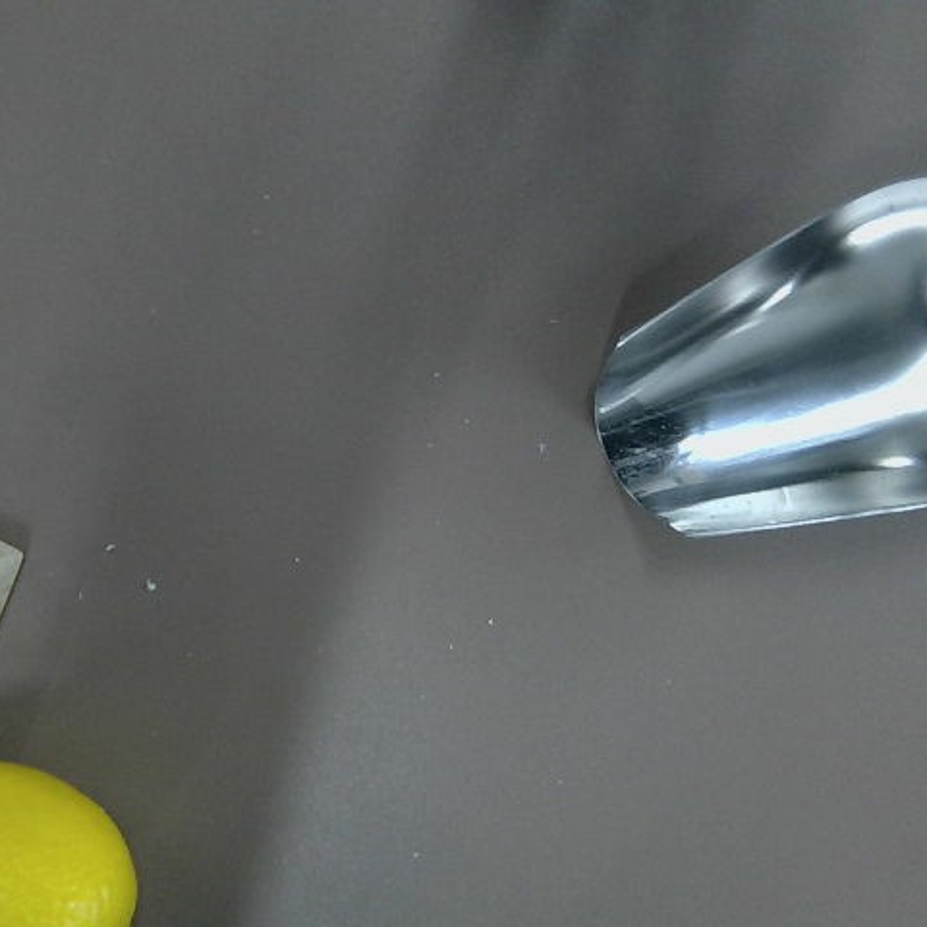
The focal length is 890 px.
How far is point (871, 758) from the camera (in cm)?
31.1
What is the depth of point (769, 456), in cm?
29.2
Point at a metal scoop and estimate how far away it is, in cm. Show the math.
Location: (854, 375)
Edge pixels: (807, 224), (850, 516)
Apparent size = sqrt((850 - 807)^2 + (516 - 224)^2) = 295 px
Real size: about 9.6 cm
Depth = focal length * real size / apparent size = 890 * 9.6 / 295 = 29.0 cm
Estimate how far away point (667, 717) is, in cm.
31.1
